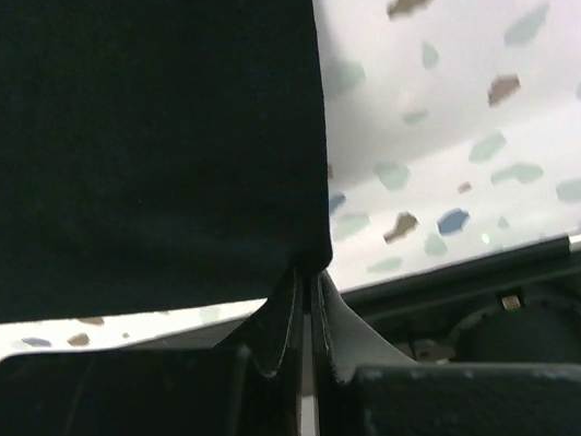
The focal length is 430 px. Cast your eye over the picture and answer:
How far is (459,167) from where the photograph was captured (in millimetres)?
160

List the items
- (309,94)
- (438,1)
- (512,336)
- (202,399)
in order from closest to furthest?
1. (202,399)
2. (438,1)
3. (309,94)
4. (512,336)

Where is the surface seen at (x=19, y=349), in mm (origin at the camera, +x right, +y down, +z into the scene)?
(-167, 81, 270)

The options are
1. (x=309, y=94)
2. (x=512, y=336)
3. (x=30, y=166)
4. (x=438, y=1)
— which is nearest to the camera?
(x=438, y=1)

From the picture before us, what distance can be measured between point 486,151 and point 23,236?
191mm

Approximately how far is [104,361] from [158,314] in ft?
0.711

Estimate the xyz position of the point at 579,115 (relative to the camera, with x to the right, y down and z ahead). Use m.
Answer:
(0.099, -0.035, 0.142)

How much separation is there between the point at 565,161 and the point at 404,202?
0.203ft

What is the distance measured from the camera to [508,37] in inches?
4.83

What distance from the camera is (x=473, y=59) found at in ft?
0.419

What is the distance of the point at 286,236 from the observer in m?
0.176

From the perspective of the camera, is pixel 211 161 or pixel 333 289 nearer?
pixel 333 289

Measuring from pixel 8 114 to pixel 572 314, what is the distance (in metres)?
0.259

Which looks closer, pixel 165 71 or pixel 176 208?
pixel 165 71

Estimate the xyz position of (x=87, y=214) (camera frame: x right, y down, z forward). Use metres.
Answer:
(-0.081, -0.001, 0.176)

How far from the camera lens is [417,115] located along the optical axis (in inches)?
5.62

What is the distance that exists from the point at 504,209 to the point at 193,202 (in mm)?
128

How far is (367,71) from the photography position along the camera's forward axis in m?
0.131

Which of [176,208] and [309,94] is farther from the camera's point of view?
[176,208]

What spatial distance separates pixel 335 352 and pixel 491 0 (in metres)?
0.104

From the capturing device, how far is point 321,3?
0.384 ft

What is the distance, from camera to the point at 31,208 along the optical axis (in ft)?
0.576

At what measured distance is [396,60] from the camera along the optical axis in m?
0.128
